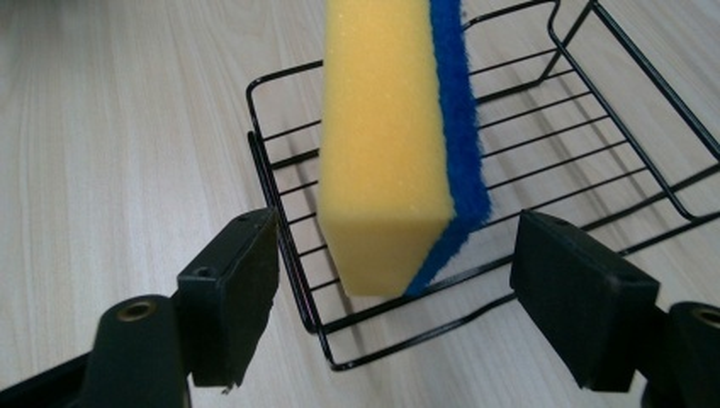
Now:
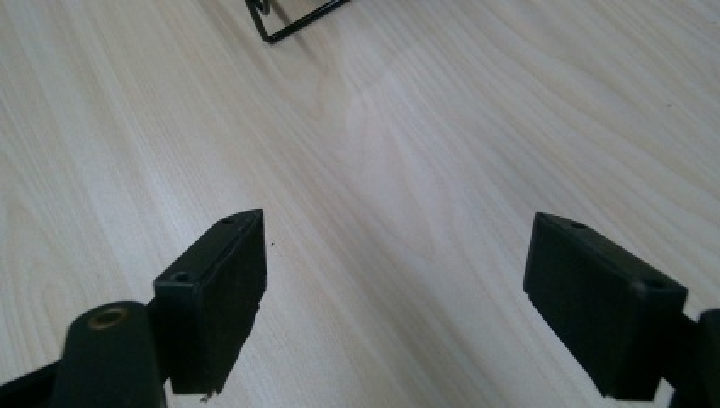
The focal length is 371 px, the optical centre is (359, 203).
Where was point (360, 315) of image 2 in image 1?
out of view
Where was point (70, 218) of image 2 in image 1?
out of view
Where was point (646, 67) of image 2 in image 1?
out of view
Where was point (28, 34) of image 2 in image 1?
[79, 237]
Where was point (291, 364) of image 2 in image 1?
out of view
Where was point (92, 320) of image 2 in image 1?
on the gripper
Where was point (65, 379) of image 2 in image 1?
on the gripper
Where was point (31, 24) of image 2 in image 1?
[86, 226]
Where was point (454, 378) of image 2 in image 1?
out of view
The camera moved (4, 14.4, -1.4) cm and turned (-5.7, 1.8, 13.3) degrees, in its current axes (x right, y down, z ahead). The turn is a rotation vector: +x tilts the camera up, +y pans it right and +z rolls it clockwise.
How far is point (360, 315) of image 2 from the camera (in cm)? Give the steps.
In image 1: out of view, so can't triangulate
Depth ≈ 17.3 cm
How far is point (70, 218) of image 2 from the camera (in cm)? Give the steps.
In image 1: out of view, so can't triangulate
Depth ≈ 19.5 cm
